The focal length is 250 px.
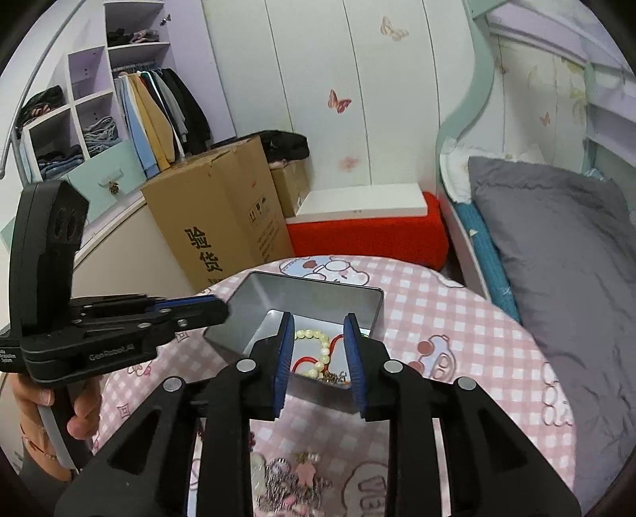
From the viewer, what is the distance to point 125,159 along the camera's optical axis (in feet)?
2.505

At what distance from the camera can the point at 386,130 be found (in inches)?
43.55

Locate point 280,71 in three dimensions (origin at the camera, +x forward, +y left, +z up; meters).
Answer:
(0.993, 0.193, 0.968)

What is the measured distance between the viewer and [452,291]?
263 mm

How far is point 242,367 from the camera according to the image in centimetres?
7.6

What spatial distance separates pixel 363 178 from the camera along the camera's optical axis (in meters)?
1.311

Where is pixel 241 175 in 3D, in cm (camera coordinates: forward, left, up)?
(78.2, 26.1, 28.6)

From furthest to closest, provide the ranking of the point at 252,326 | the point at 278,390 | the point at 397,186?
the point at 397,186, the point at 252,326, the point at 278,390

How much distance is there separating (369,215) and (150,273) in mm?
1009

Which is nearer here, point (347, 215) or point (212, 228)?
point (212, 228)

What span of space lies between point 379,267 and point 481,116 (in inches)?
47.60

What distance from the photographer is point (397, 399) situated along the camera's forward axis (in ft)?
0.206

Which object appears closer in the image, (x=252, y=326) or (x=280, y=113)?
(x=252, y=326)

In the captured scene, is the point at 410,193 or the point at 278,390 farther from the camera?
the point at 410,193

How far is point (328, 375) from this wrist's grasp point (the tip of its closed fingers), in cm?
11.5

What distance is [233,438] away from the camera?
4.7 cm

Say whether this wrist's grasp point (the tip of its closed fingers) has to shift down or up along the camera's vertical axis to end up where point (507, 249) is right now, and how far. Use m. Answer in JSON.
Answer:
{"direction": "up", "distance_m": 0.066}

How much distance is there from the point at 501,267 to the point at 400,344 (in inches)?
23.76

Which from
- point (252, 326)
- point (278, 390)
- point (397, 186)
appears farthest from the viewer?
point (397, 186)

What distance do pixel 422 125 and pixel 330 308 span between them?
1194 millimetres

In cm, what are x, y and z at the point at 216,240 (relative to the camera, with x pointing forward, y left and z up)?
(85.5, 37.1, 6.8)

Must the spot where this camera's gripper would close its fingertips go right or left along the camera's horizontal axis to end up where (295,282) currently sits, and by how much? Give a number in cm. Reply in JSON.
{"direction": "left", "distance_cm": 2.3}

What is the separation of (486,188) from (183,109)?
1.476 m

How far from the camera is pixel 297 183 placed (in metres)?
1.212

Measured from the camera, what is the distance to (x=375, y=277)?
302 millimetres

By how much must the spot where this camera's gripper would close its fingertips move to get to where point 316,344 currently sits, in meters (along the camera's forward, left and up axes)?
(0.116, 0.002, -0.053)

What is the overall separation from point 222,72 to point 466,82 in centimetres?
130.7
